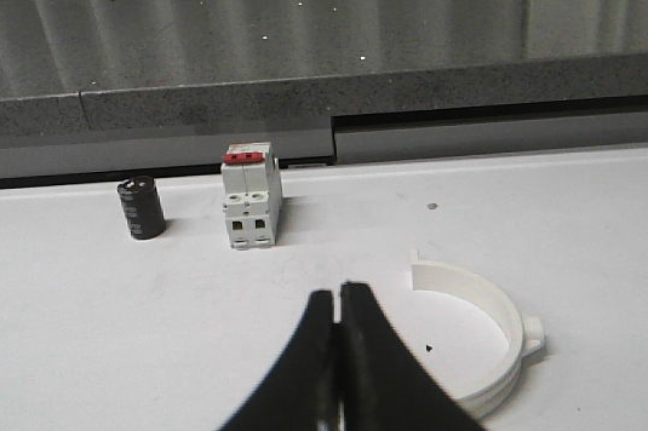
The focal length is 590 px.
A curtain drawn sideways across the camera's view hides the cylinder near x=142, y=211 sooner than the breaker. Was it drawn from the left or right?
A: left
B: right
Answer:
A
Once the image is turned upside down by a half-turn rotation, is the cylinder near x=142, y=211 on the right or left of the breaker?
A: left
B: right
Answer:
B
